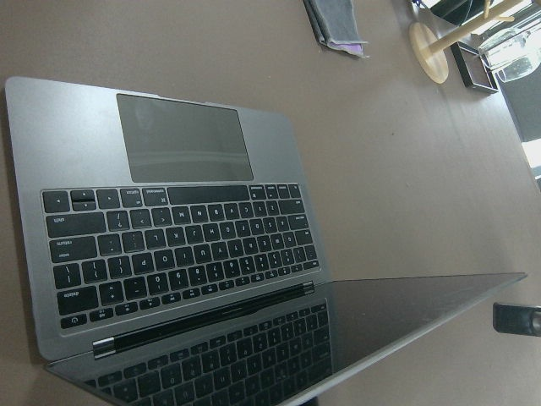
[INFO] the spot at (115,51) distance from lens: 15 inches
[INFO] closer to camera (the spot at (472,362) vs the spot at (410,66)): the spot at (472,362)
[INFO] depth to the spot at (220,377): 6 inches
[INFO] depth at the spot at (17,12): 13 inches
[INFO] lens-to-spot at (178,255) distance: 14 inches
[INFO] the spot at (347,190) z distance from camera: 22 inches
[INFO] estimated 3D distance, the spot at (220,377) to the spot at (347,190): 17 inches
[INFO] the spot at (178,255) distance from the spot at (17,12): 10 inches
